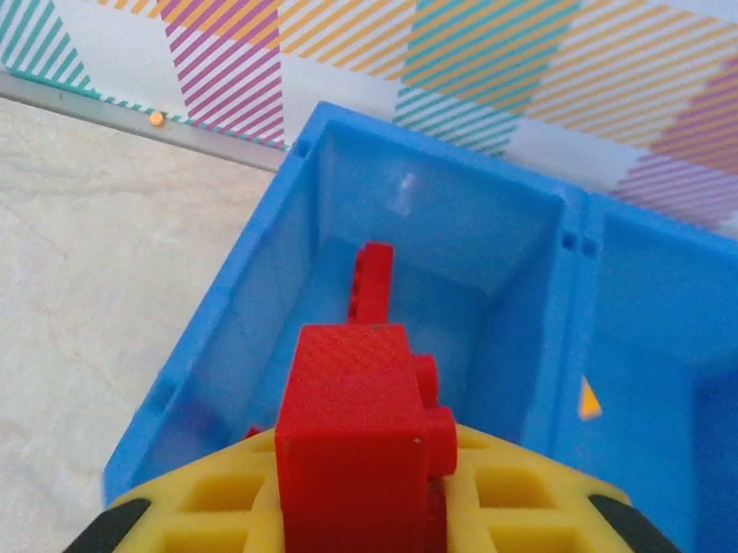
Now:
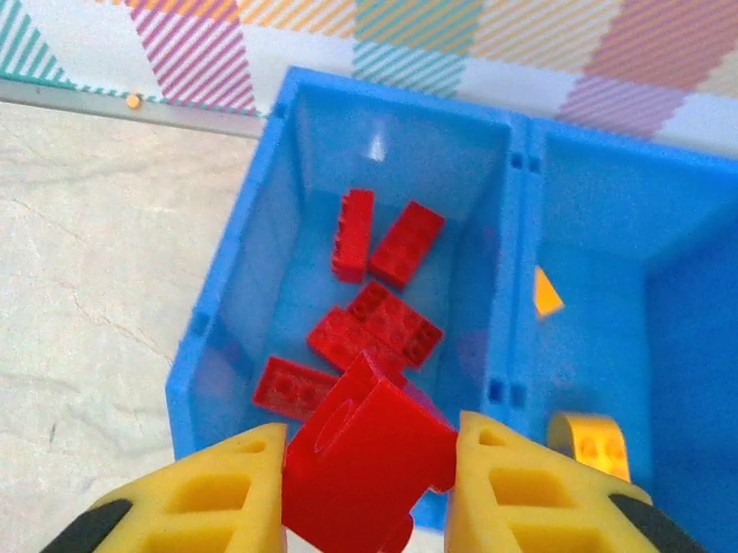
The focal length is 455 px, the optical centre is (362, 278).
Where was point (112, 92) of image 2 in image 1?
[136, 107]
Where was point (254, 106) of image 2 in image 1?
[282, 140]
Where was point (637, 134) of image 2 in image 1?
[699, 222]
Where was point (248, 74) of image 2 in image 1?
[281, 105]
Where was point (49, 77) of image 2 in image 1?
[74, 84]
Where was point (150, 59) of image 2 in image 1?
[180, 77]
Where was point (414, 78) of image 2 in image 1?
[459, 132]
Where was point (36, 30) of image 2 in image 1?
[66, 34]
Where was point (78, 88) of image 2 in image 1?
[103, 98]
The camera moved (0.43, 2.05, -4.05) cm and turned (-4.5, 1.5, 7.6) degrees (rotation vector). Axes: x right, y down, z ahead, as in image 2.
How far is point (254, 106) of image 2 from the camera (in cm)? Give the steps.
Match in image 1: (282, 140)
Lens distortion: small
Without the rotation = (282, 140) rotated by (4.5, -1.5, -7.6) degrees = (247, 112)
Parallax in x = 247 - 254 = -7 px, too small to triangulate
Estimated depth ≈ 41.4 cm
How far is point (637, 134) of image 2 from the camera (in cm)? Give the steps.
Match in image 1: (699, 222)
Lens distortion: small
Without the rotation = (699, 222) rotated by (4.5, -1.5, -7.6) degrees = (674, 143)
Parallax in x = 674 - 637 = 37 px
Pixels from centre = 674 - 362 = 312 px
Depth = (focal length * move right - pixels from centre * move ahead) / parallax = (455 * 0.43 - 312 * (-4.05)) / 37 = (195.65 - (-1263.6)) / 37 = 1459.25 / 37 = 39.4 cm
